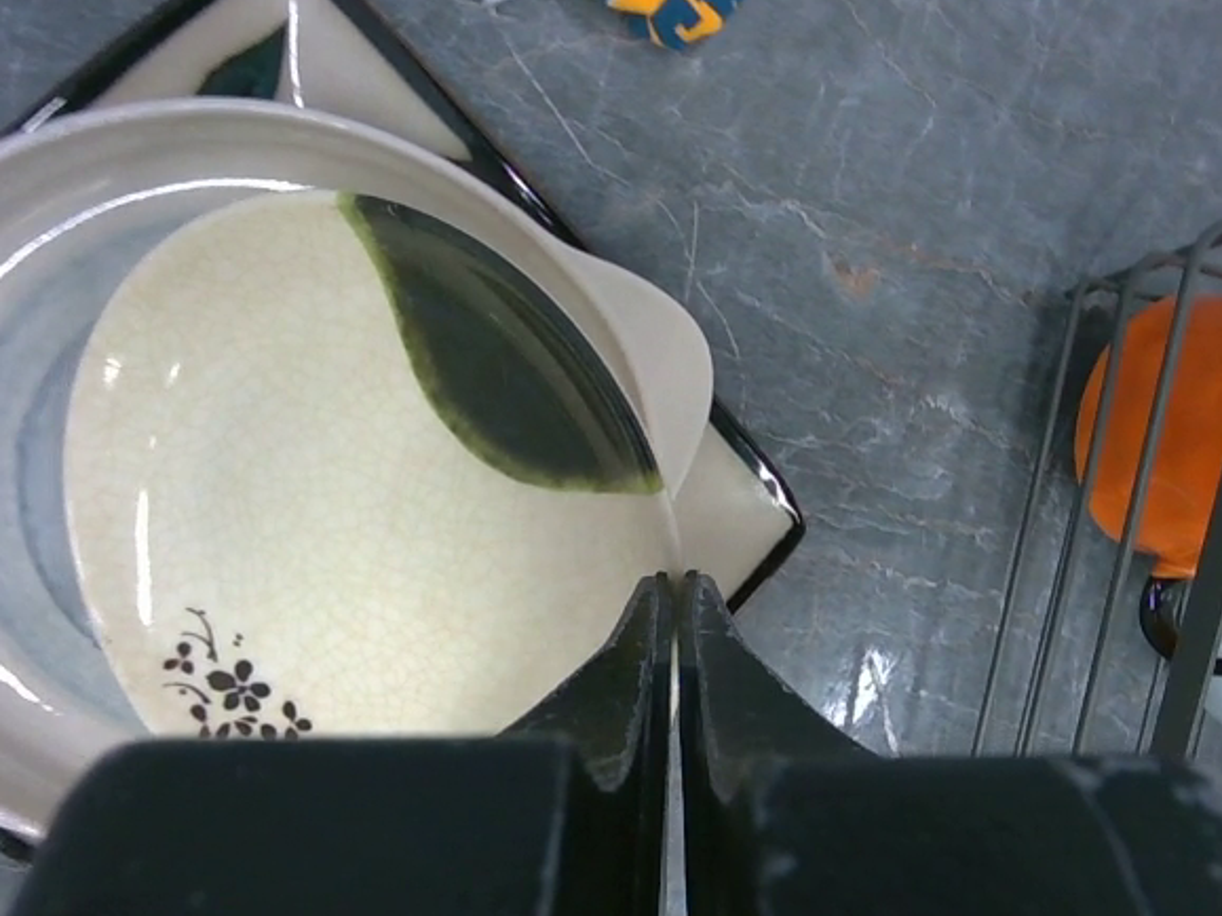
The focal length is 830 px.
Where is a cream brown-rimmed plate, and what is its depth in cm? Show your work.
Pixel: (368, 507)
Opposite edges: (66, 467), (652, 459)
Span in the image = √((652 - 66)² + (467 - 459)²) = 586 px
True span ≈ 12.5 cm
Distance = focal length · true span / span in the image = 830 · 12.5 / 586 = 17.7 cm
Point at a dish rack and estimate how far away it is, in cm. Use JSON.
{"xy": [1085, 623], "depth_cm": 32.6}
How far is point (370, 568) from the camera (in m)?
0.18
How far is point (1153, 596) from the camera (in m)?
0.28
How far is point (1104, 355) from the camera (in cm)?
27.1
